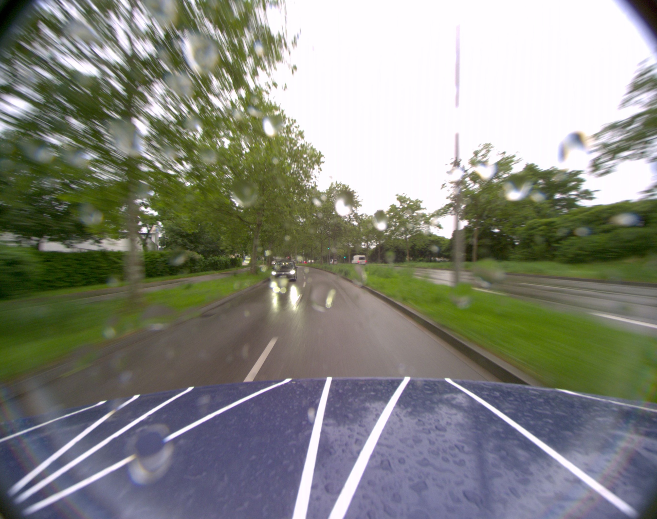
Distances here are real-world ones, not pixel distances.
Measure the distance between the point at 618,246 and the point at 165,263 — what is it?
38.5 meters

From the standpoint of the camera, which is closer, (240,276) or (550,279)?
(550,279)

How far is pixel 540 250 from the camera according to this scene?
23.8 meters

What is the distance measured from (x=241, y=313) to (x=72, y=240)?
18.0m

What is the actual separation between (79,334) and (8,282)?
7.94 meters

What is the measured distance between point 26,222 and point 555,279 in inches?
1172

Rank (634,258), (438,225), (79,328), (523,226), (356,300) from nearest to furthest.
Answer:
(79,328) → (356,300) → (634,258) → (523,226) → (438,225)

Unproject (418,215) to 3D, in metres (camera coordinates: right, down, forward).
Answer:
(14.66, -7.68, 38.11)

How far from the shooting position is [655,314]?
580 centimetres

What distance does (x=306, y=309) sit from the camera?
7.78 metres

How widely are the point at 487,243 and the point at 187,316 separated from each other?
131 feet

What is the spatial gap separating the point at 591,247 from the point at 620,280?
12.4m

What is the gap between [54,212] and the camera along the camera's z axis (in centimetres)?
1532

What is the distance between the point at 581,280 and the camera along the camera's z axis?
38.9 feet

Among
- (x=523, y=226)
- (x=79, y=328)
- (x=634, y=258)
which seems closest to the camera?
(x=79, y=328)

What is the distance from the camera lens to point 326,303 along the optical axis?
28.1ft

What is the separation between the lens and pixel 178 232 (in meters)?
33.8

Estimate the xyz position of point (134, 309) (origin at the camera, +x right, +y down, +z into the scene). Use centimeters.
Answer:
(-592, 143, 699)

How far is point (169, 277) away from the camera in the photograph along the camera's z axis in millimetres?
20726

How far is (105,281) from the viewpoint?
16.4 meters

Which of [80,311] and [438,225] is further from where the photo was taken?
[438,225]

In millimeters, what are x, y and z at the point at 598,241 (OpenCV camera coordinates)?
(21532, -1670, 18477)
